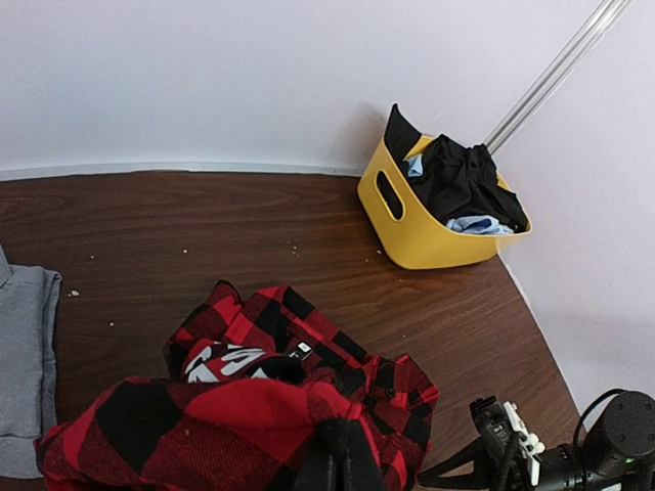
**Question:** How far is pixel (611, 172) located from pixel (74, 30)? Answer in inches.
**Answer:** 33.5 in

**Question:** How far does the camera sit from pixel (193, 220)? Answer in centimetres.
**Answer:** 40.4 cm

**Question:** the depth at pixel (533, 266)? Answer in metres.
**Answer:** 0.668 m

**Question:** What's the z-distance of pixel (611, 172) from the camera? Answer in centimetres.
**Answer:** 50.1 cm

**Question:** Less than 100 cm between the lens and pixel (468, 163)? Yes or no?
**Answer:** Yes

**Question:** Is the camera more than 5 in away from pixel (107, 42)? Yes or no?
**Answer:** Yes

